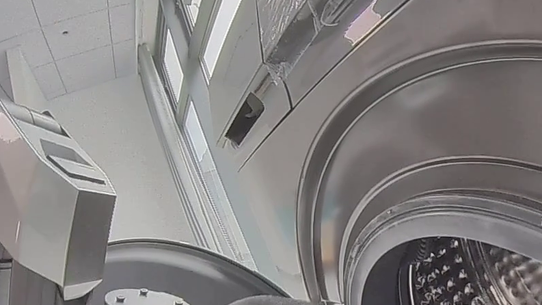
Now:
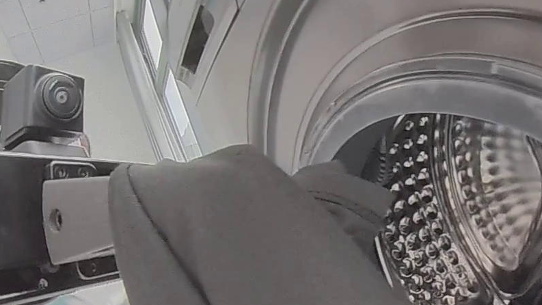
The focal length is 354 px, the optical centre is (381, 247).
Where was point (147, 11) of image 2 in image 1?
[168, 45]
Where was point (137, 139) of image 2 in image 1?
[158, 169]
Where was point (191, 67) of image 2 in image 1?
[235, 139]
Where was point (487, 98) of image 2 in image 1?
[534, 242]
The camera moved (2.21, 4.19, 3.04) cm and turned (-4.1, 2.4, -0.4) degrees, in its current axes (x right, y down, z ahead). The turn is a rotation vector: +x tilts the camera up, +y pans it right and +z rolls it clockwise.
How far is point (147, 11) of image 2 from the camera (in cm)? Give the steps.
In image 1: (168, 45)
Lens distortion: too large to triangulate
Estimated depth: about 238.8 cm
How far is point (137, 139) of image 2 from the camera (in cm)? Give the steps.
In image 1: (158, 169)
Lens distortion: too large to triangulate
Estimated depth: about 297.5 cm
